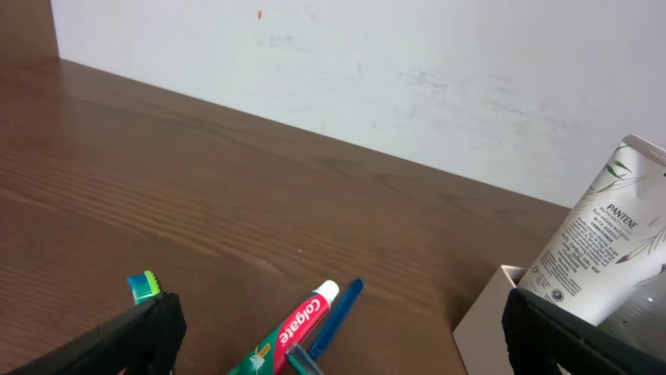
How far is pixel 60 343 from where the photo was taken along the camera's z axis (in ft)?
0.74

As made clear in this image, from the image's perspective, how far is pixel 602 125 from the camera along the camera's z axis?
1.823ft

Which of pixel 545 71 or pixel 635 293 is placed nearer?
pixel 635 293

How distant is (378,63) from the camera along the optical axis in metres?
0.55

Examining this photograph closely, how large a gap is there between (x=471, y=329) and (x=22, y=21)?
77.6 centimetres

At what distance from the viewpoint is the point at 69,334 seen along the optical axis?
230 mm

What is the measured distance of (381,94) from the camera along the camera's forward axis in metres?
0.57

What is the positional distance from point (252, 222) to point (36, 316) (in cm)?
19.1

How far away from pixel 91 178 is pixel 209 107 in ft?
0.89

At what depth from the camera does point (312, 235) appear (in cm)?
38.5

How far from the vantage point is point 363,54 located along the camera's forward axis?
545mm

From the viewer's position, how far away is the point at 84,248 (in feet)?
0.96

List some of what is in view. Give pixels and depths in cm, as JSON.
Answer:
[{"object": "plain white wall", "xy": [417, 63], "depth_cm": 54.2}]

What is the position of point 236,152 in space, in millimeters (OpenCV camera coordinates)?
(-144, -53, 493)

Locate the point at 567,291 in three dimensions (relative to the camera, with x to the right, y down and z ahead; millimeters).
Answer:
(149, 66, 215)

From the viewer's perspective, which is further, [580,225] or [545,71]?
[545,71]

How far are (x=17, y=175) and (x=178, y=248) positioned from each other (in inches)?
7.65

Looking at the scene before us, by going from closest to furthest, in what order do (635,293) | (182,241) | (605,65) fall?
1. (635,293)
2. (182,241)
3. (605,65)
